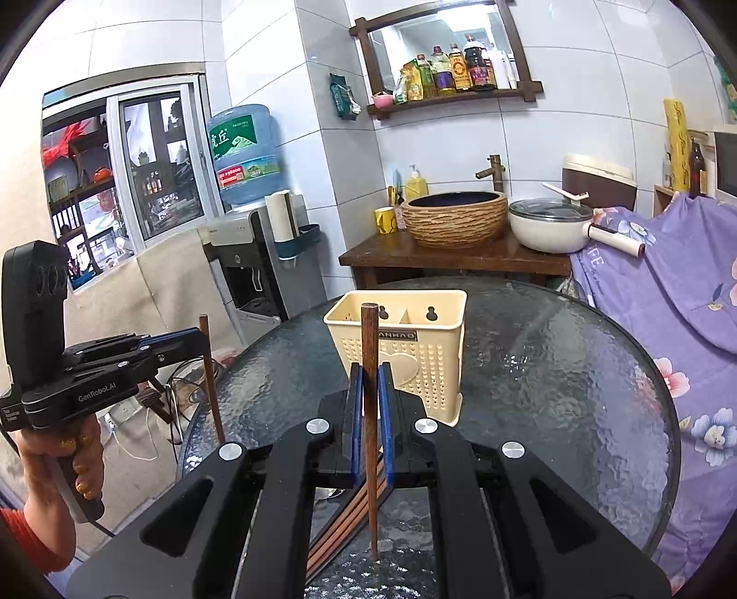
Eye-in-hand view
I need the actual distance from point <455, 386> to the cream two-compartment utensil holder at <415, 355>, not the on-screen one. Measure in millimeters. 63mm.
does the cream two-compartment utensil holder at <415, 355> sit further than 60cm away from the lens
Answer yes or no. No.
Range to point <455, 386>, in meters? 0.285m.
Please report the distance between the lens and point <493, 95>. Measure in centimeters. 81.0cm.
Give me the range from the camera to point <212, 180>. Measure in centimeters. 105.3cm.
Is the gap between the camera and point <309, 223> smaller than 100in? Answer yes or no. Yes.
